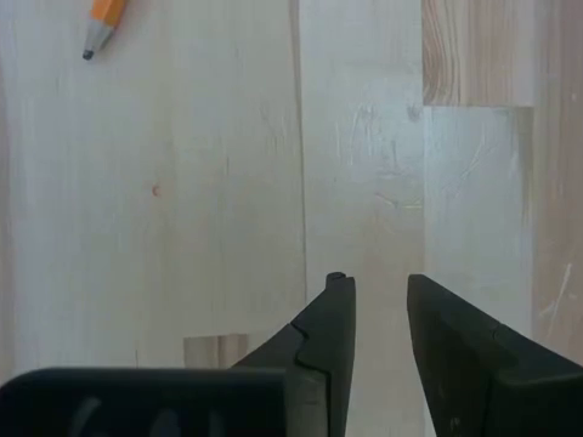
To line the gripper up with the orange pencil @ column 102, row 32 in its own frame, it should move 8.9 cm to the left and 6.8 cm up.
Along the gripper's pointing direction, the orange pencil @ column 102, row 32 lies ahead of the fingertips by 4.3 cm.
